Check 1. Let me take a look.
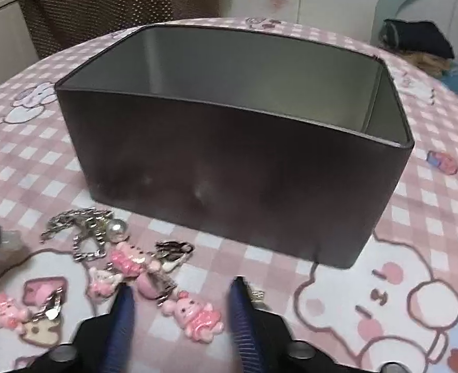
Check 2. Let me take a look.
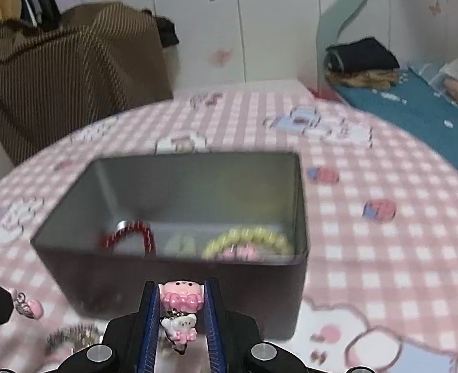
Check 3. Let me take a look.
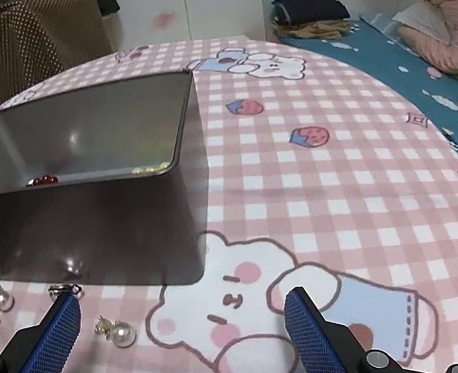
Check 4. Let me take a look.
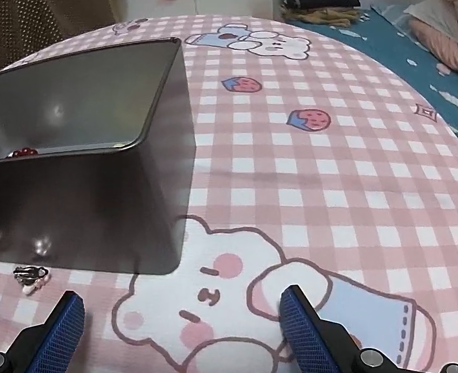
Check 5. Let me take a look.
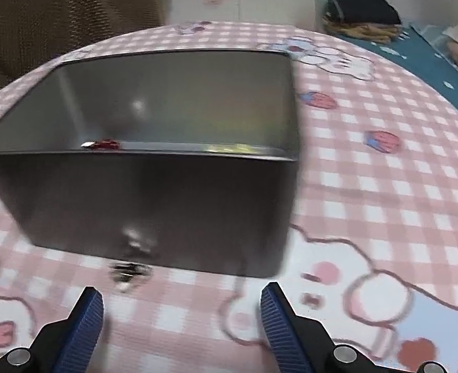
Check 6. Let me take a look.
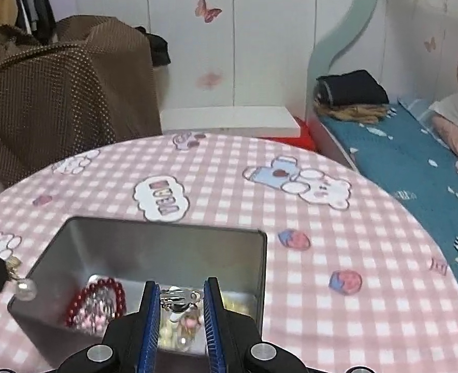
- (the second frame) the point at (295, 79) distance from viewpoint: 160 centimetres.
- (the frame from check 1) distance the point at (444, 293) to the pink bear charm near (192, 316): 12 centimetres.
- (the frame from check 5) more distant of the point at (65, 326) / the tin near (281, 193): The tin near (281, 193).
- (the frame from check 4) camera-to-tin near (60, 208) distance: 10 centimetres.
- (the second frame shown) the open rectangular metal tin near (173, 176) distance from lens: 22 centimetres.
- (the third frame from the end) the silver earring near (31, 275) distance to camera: 13 centimetres.
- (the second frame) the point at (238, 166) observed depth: 21 centimetres.
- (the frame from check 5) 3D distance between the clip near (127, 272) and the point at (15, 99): 29 centimetres.
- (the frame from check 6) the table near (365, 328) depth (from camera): 21 centimetres.
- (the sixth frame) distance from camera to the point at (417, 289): 24 centimetres.
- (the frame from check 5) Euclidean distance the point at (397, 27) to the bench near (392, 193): 141 centimetres.
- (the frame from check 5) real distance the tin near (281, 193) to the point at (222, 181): 2 centimetres.
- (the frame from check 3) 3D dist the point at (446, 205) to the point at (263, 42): 32 centimetres.
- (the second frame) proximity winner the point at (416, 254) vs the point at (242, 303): The point at (242, 303).
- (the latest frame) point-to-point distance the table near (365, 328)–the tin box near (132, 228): 19 centimetres.
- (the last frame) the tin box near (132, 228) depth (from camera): 22 centimetres.
